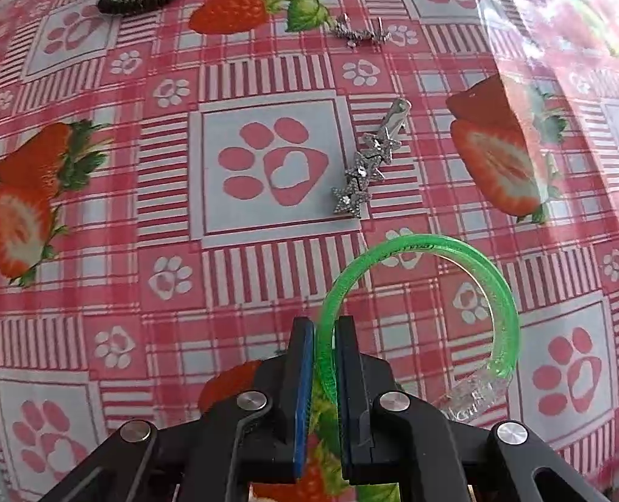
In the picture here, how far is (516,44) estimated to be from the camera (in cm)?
18.8

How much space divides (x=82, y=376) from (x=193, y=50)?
0.174 meters

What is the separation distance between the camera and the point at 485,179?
16.6 centimetres

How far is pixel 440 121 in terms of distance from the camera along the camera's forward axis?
0.565 ft

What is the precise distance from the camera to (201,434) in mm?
70

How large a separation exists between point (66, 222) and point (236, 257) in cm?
8.9

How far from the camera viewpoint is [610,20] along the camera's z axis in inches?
8.21

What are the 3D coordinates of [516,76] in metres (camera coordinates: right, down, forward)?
(0.123, -0.103, 0.182)

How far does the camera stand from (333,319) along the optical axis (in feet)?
0.422

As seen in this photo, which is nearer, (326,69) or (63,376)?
(63,376)

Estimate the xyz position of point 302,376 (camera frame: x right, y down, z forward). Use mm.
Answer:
(-2, 32, 92)

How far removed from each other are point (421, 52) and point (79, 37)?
214 millimetres

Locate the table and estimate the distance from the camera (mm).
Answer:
(261, 70), 175 mm

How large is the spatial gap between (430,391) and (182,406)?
0.103 m

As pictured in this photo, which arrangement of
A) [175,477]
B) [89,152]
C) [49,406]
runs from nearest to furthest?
1. [175,477]
2. [49,406]
3. [89,152]

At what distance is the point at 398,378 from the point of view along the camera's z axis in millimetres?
146

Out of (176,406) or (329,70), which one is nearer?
(176,406)

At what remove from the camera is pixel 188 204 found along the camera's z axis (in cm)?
15.9
